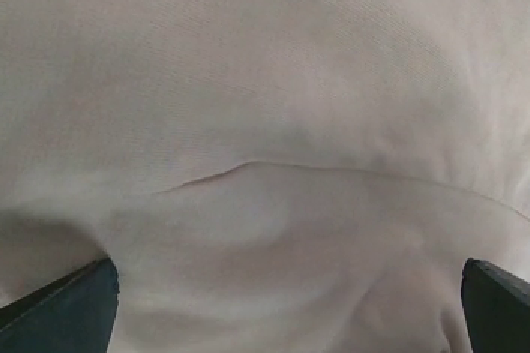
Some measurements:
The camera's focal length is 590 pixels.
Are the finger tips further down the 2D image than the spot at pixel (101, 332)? no
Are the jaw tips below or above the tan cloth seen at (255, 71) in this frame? below
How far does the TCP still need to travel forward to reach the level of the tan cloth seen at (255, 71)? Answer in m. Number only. 0.033
